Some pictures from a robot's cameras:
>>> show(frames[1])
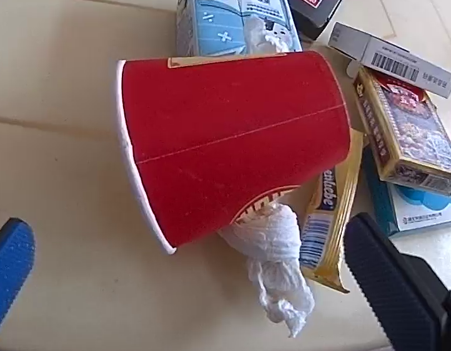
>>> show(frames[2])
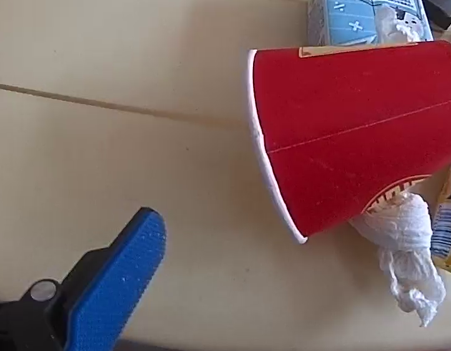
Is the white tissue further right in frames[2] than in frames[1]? yes
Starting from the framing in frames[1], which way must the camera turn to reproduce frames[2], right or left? left
